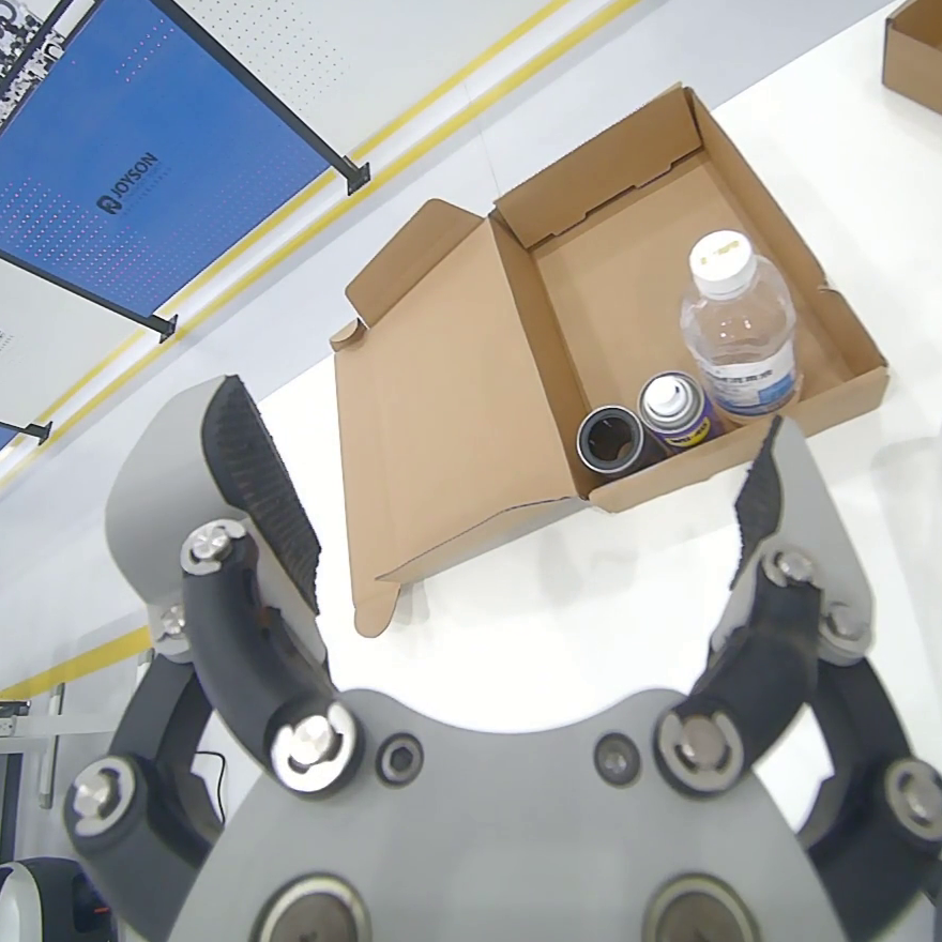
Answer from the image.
**If each half of the frame held a separate inventory, which half's inventory, left or right, would be missing the bottle at pixel 737,305?**
left

**Pushing it toward the image centre, which direction does the bottle at pixel 737,305 go: left or right?**
left

